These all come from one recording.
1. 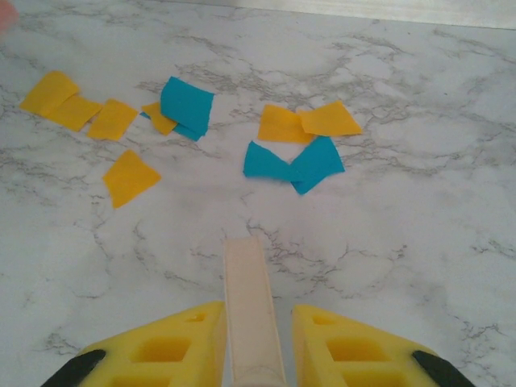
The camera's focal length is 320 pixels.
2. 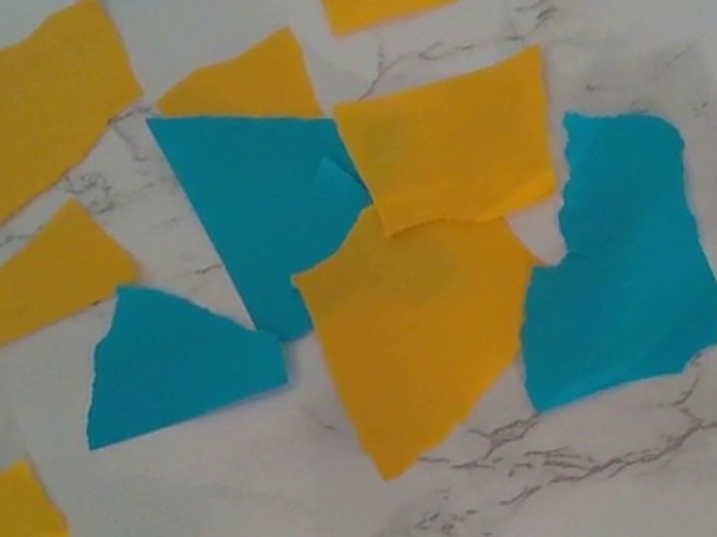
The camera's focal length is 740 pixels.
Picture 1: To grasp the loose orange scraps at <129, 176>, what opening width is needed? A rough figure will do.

The physical width of the loose orange scraps at <129, 176> comes out to 0.05 m.

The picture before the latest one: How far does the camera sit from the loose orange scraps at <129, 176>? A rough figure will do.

The z-distance from the camera to the loose orange scraps at <129, 176> is 0.31 m.

